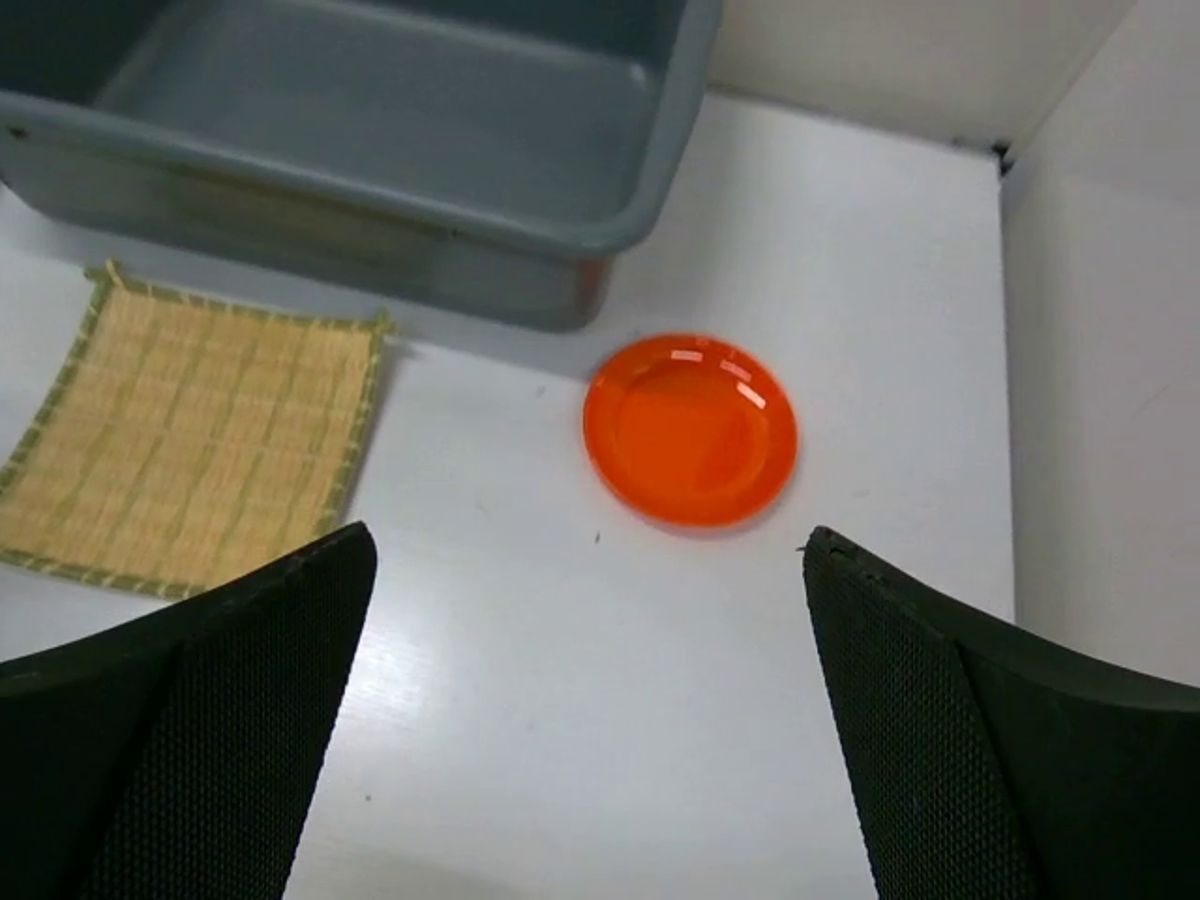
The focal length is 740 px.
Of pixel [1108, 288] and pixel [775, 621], pixel [775, 621] is lower.
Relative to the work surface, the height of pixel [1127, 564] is 7.4 centimetres.
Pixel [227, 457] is 0.0 centimetres above the work surface.
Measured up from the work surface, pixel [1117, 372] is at 8.0 centimetres.
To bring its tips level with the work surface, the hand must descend 32.4 centimetres.
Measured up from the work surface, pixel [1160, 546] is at 9.9 centimetres.
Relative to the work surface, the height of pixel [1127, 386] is 8.8 centimetres.
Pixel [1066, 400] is 2.9 centimetres above the work surface.
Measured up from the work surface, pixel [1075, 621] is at 2.9 centimetres.
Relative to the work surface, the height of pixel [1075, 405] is 3.9 centimetres.
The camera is 46.7 centimetres above the work surface.
